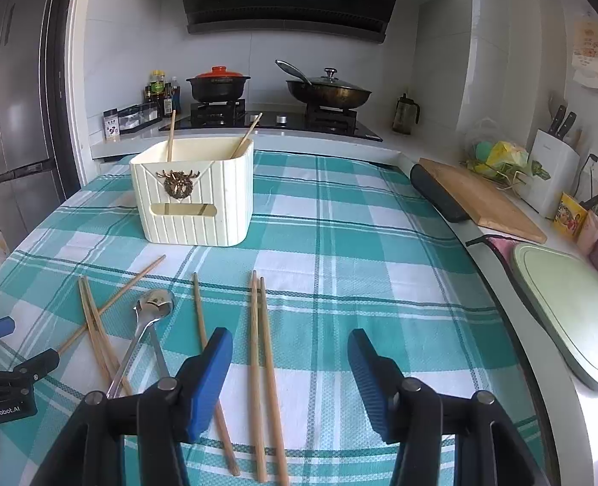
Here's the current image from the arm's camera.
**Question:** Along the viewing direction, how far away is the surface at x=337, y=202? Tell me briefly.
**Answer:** Around 502 millimetres.

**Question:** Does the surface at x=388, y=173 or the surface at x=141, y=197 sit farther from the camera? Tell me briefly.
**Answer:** the surface at x=388, y=173

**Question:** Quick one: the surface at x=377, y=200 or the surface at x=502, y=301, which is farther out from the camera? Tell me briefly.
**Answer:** That's the surface at x=377, y=200.

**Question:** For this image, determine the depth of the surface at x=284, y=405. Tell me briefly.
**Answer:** About 188 millimetres.

